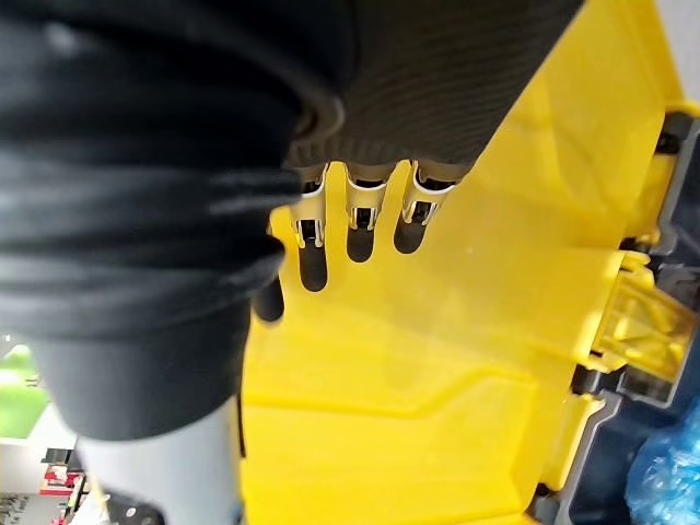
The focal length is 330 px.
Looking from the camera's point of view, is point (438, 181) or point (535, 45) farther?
point (438, 181)

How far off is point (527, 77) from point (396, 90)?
28 millimetres

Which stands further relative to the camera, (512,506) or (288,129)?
(512,506)

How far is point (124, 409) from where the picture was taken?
0.174 ft

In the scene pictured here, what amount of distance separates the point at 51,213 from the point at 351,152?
0.200ft

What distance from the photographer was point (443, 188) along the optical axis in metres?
0.126

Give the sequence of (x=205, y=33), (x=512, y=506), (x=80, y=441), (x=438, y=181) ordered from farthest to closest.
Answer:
1. (x=512, y=506)
2. (x=438, y=181)
3. (x=80, y=441)
4. (x=205, y=33)

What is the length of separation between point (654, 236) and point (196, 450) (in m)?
0.338

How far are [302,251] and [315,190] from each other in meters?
0.043

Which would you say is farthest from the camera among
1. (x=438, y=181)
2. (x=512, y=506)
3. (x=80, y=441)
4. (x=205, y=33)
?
(x=512, y=506)

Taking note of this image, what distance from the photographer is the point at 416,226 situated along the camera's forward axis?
158 millimetres

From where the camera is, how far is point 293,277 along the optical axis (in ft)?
0.592

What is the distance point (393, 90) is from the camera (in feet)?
0.204

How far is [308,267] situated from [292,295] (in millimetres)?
25

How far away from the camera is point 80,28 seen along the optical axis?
3.1 cm

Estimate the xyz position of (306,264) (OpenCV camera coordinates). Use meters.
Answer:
(-0.017, -0.005, 0.166)

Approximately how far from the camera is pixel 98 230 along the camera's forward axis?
0.143ft

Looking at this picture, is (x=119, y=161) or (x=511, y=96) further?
(x=511, y=96)

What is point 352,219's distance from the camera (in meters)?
0.150

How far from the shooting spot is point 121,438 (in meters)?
0.055

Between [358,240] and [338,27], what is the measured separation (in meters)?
0.120

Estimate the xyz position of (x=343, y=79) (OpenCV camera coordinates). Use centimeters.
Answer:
(0.1, -3.2, 5.4)

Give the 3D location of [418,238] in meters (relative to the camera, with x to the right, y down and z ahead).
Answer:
(0.040, -0.018, 0.169)
